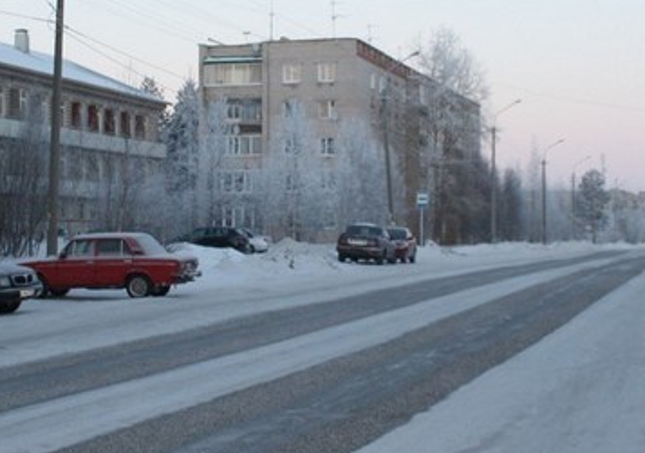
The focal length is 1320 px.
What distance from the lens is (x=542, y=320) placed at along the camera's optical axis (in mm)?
24529

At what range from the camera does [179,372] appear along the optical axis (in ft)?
53.1

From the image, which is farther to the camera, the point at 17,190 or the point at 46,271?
the point at 17,190

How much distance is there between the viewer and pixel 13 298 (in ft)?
88.5

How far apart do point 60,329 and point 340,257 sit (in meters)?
37.1

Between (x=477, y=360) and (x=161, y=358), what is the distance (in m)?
4.25

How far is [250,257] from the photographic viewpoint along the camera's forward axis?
48.2m

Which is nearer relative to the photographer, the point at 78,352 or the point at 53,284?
the point at 78,352

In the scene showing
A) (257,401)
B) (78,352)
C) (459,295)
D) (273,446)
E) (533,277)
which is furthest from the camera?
(533,277)

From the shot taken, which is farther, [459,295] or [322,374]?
[459,295]

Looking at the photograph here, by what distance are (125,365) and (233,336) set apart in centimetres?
434

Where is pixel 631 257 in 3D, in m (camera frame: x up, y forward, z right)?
(-1.73, 76.27, 17.77)

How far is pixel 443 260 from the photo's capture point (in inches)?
2761

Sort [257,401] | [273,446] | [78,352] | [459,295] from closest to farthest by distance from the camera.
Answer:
[273,446] → [257,401] → [78,352] → [459,295]

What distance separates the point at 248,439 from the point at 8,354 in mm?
8796

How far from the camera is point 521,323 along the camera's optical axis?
2369cm

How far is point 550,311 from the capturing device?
1061 inches

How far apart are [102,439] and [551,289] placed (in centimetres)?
2562

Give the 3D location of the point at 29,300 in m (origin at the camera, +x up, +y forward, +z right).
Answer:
(-1.83, 32.90, -7.28)

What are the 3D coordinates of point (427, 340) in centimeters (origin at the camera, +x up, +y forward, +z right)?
(-172, 2029, 160)

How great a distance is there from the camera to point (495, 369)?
16.4m

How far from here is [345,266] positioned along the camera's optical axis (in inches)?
2189

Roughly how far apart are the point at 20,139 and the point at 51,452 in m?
40.2
